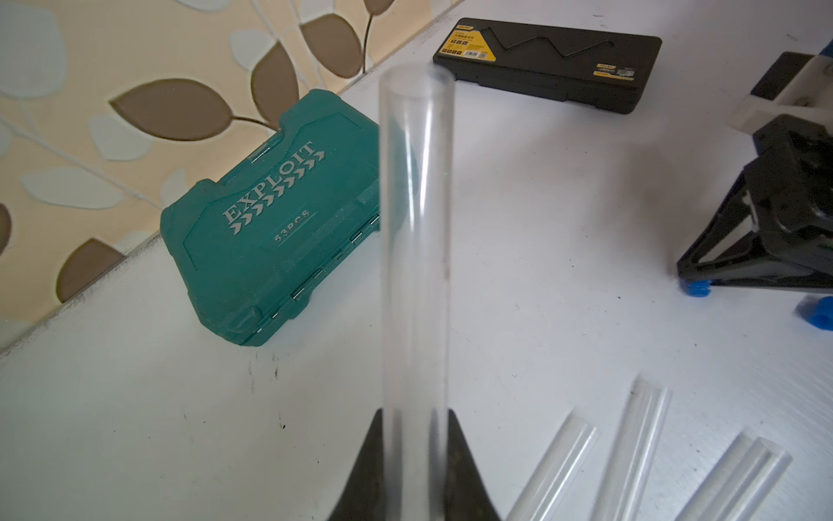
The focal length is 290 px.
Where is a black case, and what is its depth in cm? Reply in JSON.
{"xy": [562, 64], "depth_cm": 32.6}
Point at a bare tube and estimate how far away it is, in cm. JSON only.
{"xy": [634, 447], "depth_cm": 19.6}
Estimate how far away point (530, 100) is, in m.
0.348
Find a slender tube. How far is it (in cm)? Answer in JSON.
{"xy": [562, 460], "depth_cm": 20.1}
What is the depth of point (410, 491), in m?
0.064
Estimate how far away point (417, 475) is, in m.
0.067
